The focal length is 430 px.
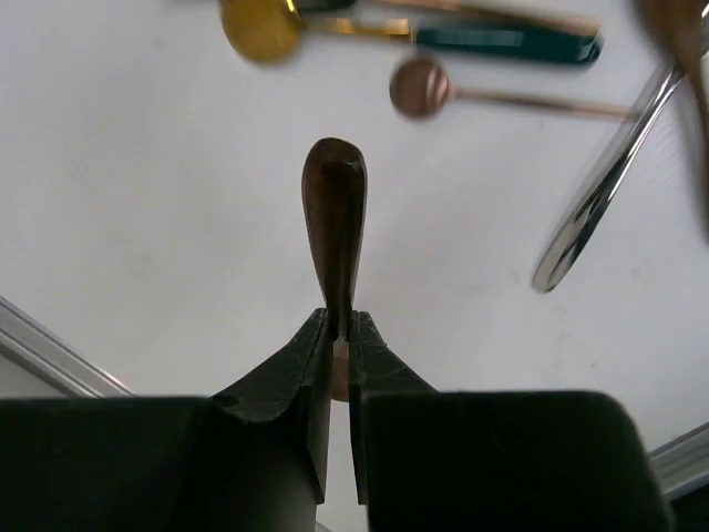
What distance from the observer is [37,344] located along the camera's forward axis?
1.199ft

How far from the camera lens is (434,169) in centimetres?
23.7

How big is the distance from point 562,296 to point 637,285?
0.04 meters

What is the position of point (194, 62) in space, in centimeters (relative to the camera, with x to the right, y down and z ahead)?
(-9.0, -11.5, 23.6)

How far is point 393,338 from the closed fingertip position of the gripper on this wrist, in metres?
0.14

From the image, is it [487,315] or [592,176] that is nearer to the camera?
[592,176]

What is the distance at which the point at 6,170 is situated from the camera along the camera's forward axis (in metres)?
0.29

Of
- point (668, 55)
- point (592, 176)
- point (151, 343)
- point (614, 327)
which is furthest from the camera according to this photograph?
point (151, 343)

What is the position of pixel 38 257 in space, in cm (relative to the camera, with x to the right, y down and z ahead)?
(-23.6, -1.1, 31.6)

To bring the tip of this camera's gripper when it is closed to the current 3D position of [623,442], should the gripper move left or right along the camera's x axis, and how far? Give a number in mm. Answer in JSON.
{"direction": "right", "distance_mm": 25}

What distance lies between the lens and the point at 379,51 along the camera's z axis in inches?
8.53

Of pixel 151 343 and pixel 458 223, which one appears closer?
pixel 458 223

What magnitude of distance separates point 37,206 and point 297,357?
29.4 centimetres

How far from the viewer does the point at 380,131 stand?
0.23 meters

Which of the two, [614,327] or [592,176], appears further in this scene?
[614,327]

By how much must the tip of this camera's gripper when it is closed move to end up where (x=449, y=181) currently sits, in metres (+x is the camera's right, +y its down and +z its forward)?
(0.056, -0.066, 0.088)

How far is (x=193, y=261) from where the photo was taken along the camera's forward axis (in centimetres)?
29.2

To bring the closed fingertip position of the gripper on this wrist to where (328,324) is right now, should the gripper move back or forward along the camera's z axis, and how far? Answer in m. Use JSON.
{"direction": "back", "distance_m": 0.022}

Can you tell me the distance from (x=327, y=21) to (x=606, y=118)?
14.5cm

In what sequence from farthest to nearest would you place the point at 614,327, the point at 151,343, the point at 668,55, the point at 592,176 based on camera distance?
the point at 151,343 > the point at 614,327 > the point at 592,176 > the point at 668,55

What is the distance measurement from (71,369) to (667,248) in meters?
0.45

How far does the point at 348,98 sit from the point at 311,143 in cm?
3.2

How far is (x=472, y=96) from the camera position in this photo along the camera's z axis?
217mm

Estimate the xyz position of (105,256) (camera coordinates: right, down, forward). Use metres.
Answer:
(-0.178, -0.011, 0.304)

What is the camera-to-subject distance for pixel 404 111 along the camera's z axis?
223 mm

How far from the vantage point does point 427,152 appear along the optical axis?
23.4 cm

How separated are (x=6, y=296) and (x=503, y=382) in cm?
38.4
